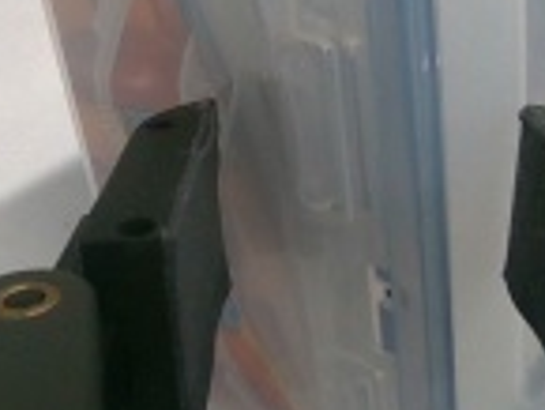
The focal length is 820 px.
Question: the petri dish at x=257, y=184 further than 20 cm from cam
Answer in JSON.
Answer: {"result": null}

Question: Locate the box and estimate the distance from the camera (centimeters). Answer in JSON.
Answer: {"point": [347, 118], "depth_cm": 10.1}

